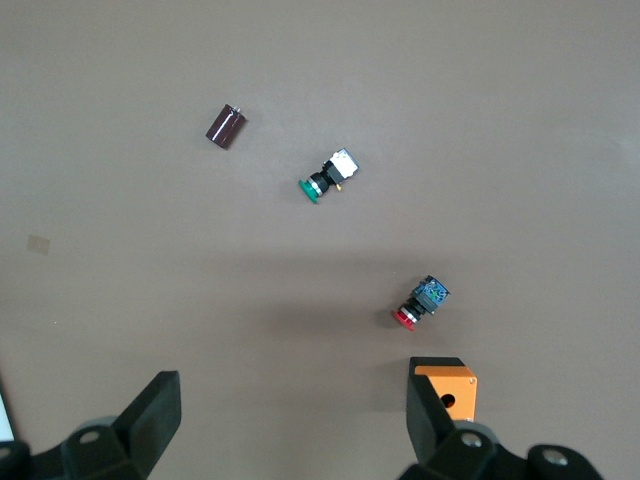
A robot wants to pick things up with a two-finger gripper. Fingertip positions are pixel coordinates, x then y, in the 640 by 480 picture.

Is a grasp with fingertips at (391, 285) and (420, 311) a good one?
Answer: No

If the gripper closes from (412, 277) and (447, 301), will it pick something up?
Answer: Yes

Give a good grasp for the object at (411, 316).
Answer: [[402, 278], [441, 318]]

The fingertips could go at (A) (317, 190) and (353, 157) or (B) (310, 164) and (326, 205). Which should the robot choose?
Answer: B

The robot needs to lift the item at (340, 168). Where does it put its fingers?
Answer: [[316, 159], [343, 196]]

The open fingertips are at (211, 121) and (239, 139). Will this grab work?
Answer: Yes

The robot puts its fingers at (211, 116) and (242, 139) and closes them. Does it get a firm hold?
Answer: Yes

